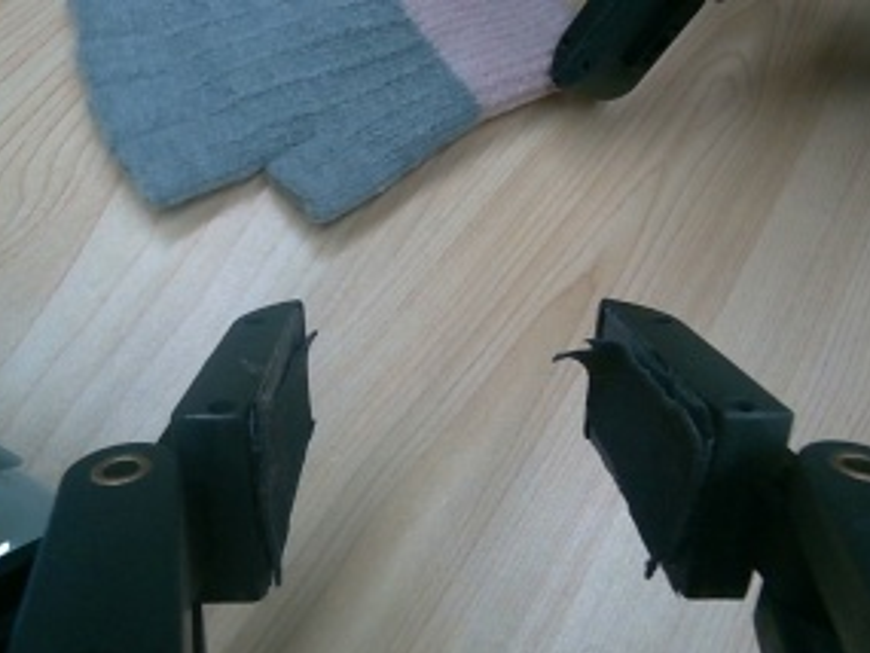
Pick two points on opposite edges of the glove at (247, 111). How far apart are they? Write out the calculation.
Physical size ≈ 12.8 cm
Opposite edges: (93, 111), (502, 111)
Size in the image = 502 - 93 = 409 px
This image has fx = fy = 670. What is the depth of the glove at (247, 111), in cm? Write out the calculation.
Depth = focal length * physical size / size in the image = 670 * 12.8 / 409 = 21.0 cm
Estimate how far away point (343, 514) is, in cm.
16.8
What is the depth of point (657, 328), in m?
0.097
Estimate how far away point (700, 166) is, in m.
0.223
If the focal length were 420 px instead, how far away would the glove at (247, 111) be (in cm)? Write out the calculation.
Depth = focal length * physical size / size in the image = 420 * 12.8 / 409 = 13.1 cm
